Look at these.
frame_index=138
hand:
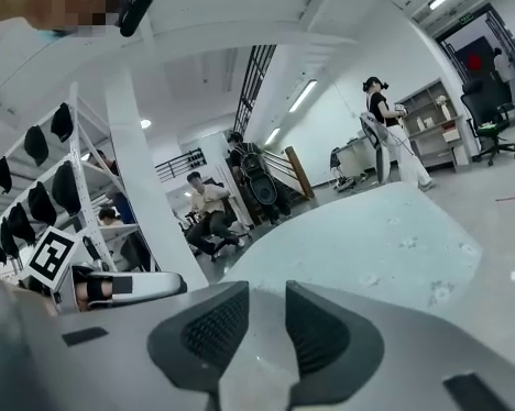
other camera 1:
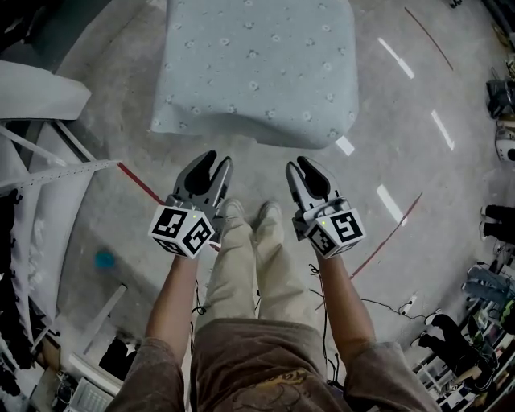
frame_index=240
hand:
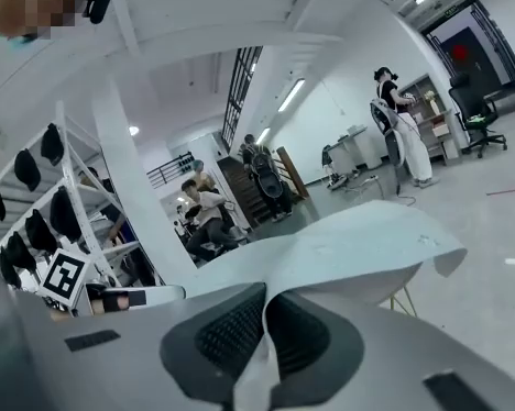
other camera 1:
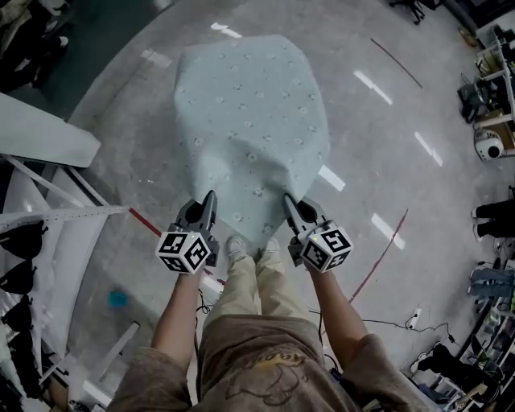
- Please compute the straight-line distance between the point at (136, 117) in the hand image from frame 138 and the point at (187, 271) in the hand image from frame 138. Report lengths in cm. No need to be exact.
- 141 centimetres
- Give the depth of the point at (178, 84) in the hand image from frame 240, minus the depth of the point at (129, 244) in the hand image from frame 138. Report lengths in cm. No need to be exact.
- 315 centimetres
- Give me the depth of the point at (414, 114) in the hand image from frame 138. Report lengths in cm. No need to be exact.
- 179 centimetres
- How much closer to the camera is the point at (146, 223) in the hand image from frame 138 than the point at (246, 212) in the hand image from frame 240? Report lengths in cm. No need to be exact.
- 223 centimetres
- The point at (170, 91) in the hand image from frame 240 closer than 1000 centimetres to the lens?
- yes
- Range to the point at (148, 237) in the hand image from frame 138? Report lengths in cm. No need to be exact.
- 113 centimetres
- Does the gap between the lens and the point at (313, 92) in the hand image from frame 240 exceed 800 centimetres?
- no
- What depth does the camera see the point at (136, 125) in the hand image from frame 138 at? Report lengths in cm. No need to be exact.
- 120 centimetres
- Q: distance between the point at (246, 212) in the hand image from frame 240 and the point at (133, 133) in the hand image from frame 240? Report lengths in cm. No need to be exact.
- 609 centimetres
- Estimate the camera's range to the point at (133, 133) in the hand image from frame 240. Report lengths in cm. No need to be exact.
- 560 centimetres
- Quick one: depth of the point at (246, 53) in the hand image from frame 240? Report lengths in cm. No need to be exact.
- 291 centimetres
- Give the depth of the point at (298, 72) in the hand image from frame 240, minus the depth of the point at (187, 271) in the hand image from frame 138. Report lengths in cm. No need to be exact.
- 191 centimetres
